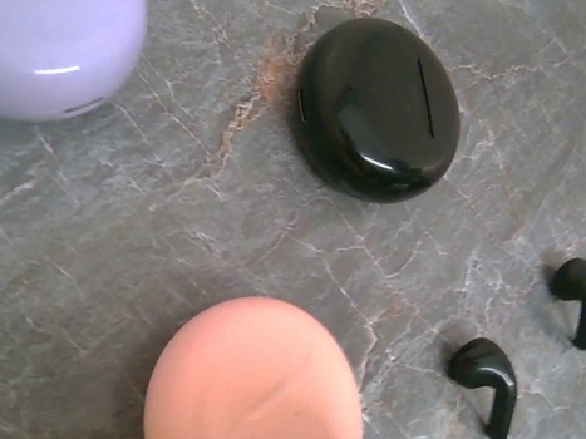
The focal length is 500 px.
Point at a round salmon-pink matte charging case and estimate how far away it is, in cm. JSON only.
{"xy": [252, 419], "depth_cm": 9.3}
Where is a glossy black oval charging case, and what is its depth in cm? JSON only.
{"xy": [378, 108], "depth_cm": 12.2}
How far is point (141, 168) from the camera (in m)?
0.11
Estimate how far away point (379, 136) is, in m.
0.12
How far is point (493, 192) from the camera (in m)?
0.17
